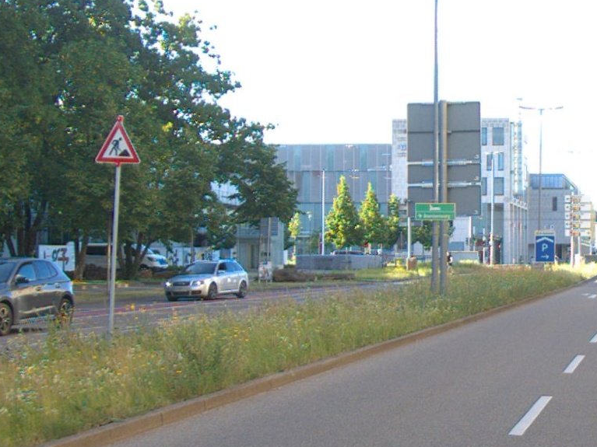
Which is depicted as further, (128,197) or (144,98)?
(144,98)

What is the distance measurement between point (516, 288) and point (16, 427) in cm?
2949

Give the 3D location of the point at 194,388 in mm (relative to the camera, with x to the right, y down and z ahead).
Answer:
(-983, 1508, 12267)

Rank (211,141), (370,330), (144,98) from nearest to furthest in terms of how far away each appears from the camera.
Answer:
(370,330) < (211,141) < (144,98)

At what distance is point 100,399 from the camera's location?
10.5m

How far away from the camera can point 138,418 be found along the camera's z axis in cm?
1049

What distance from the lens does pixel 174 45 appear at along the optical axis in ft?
245

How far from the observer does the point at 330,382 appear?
47.2 ft

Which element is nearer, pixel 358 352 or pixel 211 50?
pixel 358 352

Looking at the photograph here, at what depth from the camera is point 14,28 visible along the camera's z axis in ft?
165

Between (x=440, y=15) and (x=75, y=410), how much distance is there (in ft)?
75.7

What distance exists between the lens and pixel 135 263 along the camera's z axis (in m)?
70.9

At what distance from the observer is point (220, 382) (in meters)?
12.7

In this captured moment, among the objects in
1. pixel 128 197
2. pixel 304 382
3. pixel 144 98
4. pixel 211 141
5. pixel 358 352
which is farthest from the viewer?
pixel 144 98

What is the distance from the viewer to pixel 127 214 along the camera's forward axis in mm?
50768

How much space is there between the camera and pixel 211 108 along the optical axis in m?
67.2

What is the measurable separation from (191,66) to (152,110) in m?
6.61

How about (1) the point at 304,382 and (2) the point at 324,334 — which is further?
(2) the point at 324,334

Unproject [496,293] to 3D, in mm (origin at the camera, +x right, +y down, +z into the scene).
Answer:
(5232, 1772, 33061)

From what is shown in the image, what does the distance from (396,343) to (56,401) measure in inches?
406

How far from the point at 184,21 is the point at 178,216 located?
16294 mm

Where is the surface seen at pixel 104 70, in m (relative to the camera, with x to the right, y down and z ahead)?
(-9.27, -7.07, 62.80)

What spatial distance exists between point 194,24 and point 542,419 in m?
64.2
